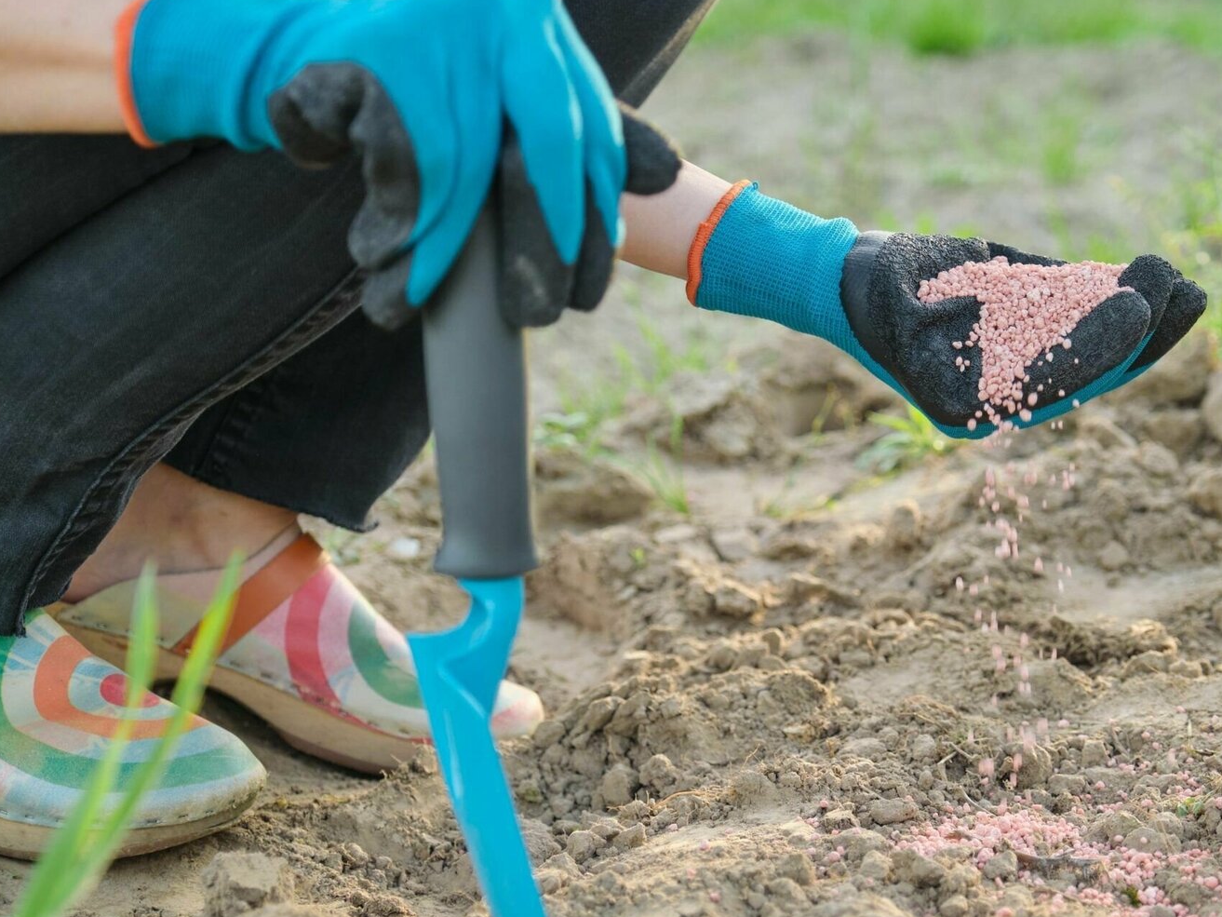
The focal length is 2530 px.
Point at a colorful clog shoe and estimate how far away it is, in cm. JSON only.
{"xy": [299, 654], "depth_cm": 127.5}
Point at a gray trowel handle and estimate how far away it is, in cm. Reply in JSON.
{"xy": [477, 420], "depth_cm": 93.4}
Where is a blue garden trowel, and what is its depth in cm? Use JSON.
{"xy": [483, 573], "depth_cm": 95.0}
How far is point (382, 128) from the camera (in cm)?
91.0
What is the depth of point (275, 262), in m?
1.099
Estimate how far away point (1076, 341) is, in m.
1.160
